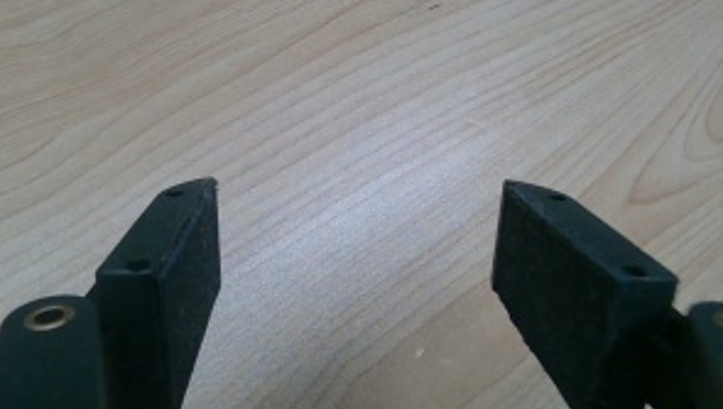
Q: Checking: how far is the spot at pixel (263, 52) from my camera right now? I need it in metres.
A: 0.201 metres
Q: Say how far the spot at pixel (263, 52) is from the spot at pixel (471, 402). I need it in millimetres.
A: 141 millimetres
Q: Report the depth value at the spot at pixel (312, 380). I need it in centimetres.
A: 13.9 centimetres
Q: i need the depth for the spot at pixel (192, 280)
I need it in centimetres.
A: 8.2 centimetres
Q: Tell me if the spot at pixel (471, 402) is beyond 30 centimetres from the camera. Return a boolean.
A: false
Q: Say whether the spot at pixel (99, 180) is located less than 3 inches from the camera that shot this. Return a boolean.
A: false
